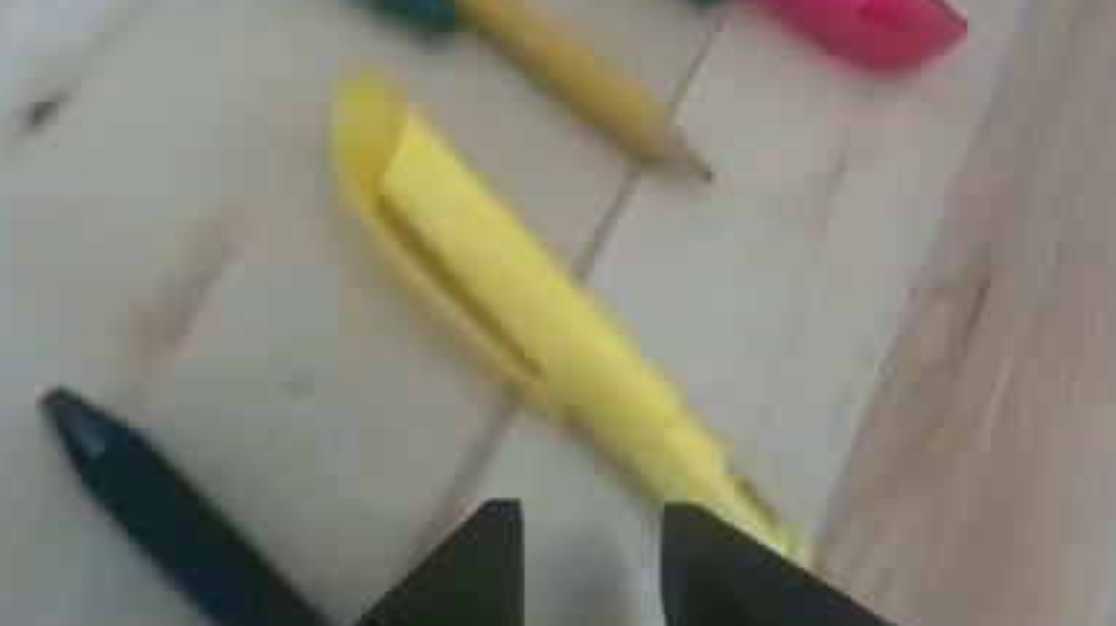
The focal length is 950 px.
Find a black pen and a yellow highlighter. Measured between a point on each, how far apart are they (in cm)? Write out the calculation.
Black pen: at (179, 531), depth ≈ 11.4 cm
Yellow highlighter: at (531, 324), depth ≈ 12.3 cm
Offset across the image ≈ 5.0 cm
Depth offset = 12.3 − 11.4 = 0.9 cm
Total distance = √(offset across the image² + depth offset²) = √(5.0² + 0.9²) = 5.1 cm
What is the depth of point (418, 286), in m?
0.127
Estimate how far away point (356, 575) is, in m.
0.117
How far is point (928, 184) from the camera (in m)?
0.145
